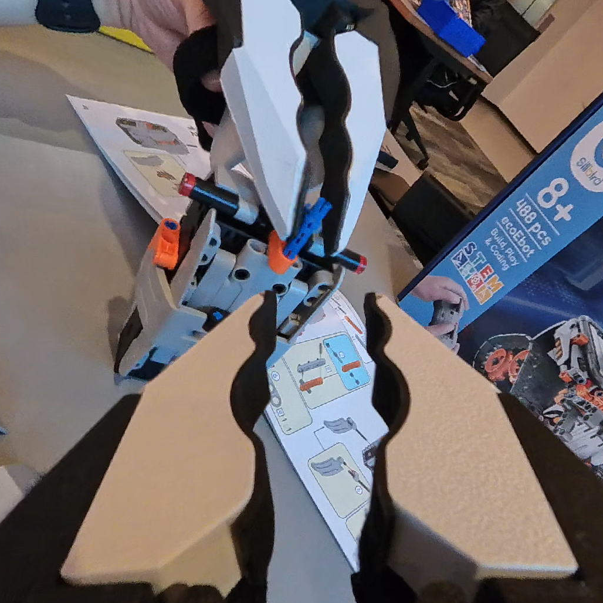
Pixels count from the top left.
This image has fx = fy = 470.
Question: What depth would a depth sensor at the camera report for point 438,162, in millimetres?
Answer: Roughly 3688 mm.

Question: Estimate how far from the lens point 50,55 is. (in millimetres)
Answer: Roughly 370 mm.

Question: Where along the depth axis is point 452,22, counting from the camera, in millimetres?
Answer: Roughly 2060 mm.

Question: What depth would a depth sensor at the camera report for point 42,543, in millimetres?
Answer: Roughly 66 mm.

